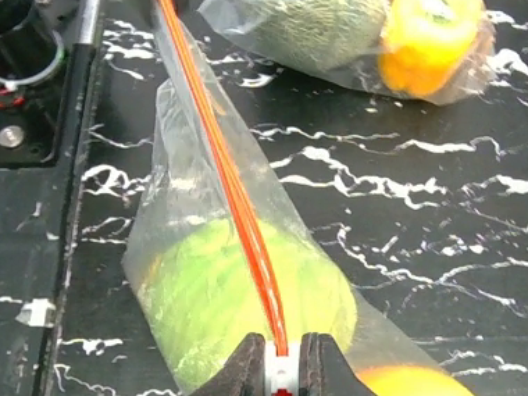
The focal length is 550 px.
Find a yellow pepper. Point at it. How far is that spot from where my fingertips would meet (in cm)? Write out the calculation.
Where the fingertips would meet: pixel (288, 343), depth ≈ 14.9 cm
Yellow pepper: pixel (432, 25), depth ≈ 38.7 cm
Forward = object depth - fingertip depth = 38.7 - 14.9 = 23.8 cm
Right of the fingertips ≈ 9.0 cm
Down from the fingertips ≈ -19.9 cm
Distance = sqrt(forward^2 + right^2 + down^2) = sqrt(23.8^2 + 9.0^2 + (-19.9)^2) = 32.3 cm
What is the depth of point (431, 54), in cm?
39.6
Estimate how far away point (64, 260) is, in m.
0.405
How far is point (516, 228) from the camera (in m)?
0.421
